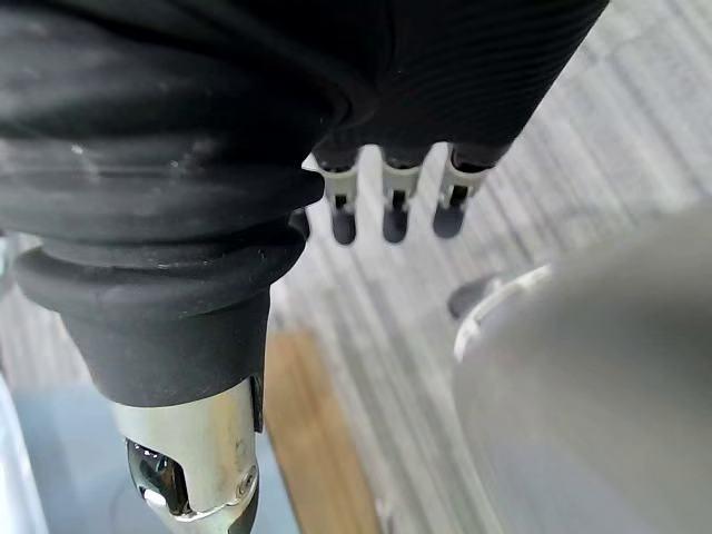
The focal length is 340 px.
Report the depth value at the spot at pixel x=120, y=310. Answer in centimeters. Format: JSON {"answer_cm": 5.7}
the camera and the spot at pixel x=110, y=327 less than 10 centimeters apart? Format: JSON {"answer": true}
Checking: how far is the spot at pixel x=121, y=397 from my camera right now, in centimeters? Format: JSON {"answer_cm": 7.0}
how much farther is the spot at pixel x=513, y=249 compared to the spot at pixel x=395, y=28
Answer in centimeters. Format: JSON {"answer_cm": 45.4}
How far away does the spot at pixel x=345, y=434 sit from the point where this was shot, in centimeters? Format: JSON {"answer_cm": 63.9}
